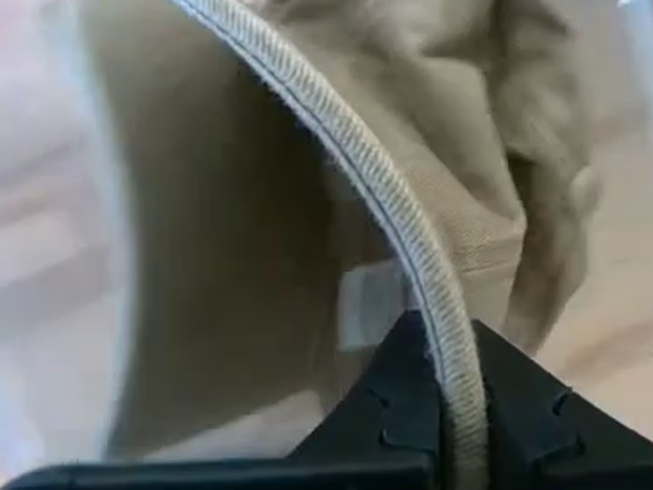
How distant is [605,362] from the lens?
32.7cm

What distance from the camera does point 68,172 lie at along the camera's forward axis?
30.4 centimetres

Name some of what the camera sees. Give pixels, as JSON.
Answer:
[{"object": "tan hat", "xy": [269, 183]}]

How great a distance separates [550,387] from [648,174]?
30.6 cm

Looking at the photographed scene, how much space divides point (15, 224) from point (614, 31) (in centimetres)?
34.2

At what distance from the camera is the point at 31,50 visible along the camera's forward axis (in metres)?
0.30

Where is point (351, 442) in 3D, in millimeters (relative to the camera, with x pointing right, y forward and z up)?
(3, 63, -21)

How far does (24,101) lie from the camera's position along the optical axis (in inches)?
11.86

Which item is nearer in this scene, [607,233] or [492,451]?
[492,451]

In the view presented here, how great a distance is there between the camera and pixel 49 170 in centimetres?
30.3

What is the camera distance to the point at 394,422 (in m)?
0.07

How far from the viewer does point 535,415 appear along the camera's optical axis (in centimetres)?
6.6

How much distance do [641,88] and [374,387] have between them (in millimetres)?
327

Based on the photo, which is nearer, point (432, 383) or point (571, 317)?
point (432, 383)

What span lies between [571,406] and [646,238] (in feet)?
1.00

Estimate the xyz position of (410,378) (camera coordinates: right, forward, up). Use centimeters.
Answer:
(1.2, 7.8, -1.8)

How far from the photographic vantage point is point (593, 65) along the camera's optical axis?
0.32m

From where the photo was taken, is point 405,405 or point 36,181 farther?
point 36,181
